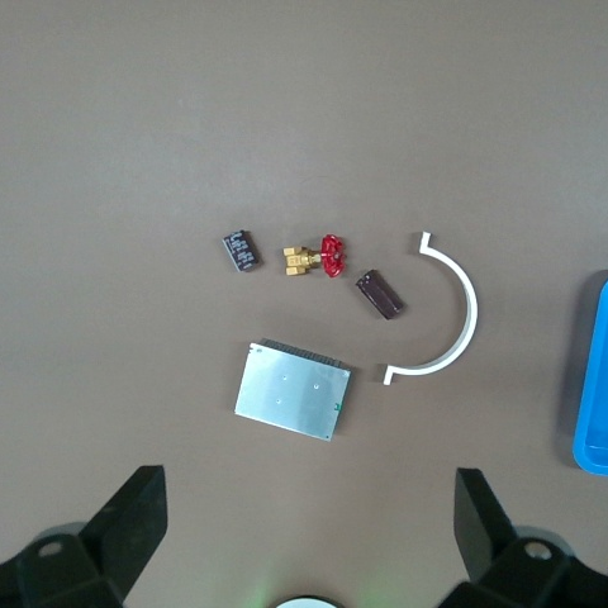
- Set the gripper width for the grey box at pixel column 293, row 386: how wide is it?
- roughly 132 mm
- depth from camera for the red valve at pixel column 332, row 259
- roughly 590 mm
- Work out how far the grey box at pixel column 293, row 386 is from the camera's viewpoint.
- roughly 622 mm
